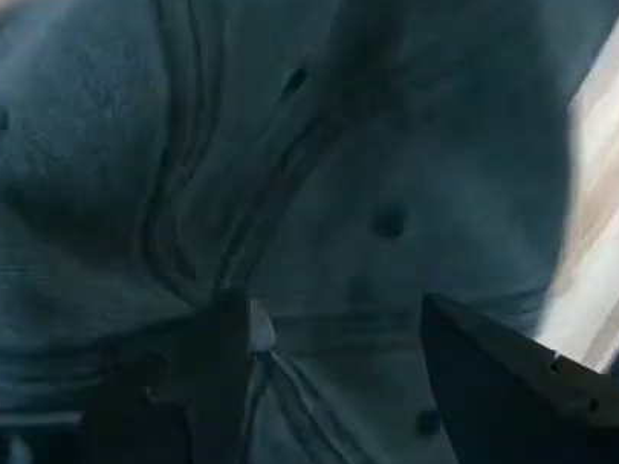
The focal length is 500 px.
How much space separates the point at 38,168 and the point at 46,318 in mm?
43

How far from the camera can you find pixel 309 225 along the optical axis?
171 millimetres

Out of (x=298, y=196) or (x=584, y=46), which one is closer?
(x=298, y=196)

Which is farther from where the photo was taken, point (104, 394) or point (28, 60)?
point (28, 60)

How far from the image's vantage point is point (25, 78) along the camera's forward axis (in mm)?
124

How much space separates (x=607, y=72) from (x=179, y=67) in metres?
0.191

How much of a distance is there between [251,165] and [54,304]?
2.79 inches

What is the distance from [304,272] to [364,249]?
24 millimetres

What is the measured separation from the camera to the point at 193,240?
15.5 centimetres

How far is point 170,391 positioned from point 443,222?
0.151m

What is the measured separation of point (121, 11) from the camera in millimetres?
129

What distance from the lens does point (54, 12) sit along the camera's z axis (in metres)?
0.128

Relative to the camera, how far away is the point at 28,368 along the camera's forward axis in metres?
0.141

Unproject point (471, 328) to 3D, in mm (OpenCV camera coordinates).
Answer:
(28, 17, 86)

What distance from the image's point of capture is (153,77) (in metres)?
0.136

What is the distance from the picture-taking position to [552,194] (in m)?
0.218

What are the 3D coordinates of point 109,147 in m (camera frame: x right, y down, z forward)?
(-0.056, -0.024, 0.136)

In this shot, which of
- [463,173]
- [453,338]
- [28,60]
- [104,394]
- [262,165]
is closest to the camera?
[104,394]

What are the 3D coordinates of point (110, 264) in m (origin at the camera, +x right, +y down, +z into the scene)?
(-0.059, 0.010, 0.145)

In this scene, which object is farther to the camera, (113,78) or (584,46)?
(584,46)

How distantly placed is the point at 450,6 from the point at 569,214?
11.7 cm

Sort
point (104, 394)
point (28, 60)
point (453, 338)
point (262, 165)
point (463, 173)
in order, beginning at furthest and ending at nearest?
point (463, 173) → point (262, 165) → point (28, 60) → point (453, 338) → point (104, 394)

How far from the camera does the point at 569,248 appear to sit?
24.1 centimetres
